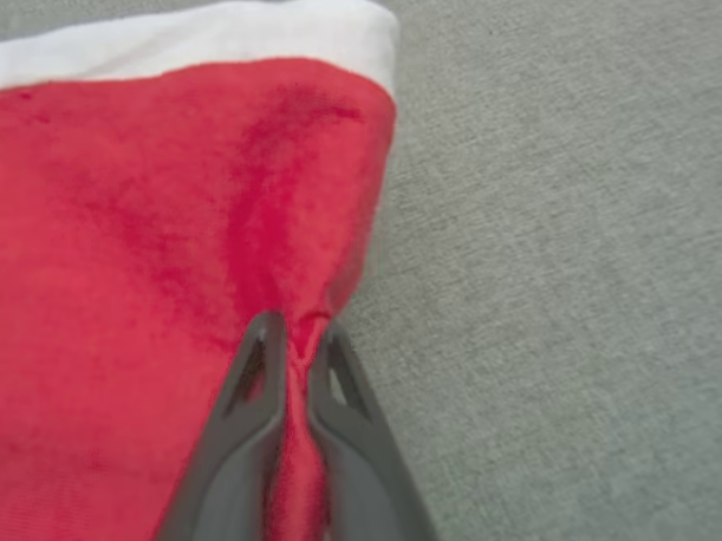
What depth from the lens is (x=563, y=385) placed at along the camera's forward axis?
0.128 metres

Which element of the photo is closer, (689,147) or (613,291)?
(613,291)

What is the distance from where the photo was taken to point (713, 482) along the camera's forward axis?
11.8 cm

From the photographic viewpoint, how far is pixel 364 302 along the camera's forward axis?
13.9 cm

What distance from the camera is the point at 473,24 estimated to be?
0.661 feet

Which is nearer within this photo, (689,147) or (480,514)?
(480,514)

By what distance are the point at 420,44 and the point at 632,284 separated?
10.2cm

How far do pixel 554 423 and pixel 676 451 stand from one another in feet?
0.073

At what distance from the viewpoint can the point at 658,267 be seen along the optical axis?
14.3 centimetres

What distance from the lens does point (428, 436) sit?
122 millimetres

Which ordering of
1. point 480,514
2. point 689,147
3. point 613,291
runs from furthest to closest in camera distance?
point 689,147
point 613,291
point 480,514

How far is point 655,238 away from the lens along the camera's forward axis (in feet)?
0.483

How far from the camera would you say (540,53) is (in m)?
0.190

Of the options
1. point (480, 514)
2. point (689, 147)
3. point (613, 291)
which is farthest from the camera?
point (689, 147)

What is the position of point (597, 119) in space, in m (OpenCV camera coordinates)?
(0.064, -0.041, 0.171)

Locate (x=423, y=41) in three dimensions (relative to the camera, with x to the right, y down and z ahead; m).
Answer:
(0.020, -0.074, 0.195)

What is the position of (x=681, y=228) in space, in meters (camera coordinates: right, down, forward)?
(0.074, -0.010, 0.149)

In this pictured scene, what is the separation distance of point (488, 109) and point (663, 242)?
0.194 ft

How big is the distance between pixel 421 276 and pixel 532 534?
0.192 ft

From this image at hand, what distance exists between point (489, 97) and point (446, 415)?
99mm

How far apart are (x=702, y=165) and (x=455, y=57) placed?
75mm

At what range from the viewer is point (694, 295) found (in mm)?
139
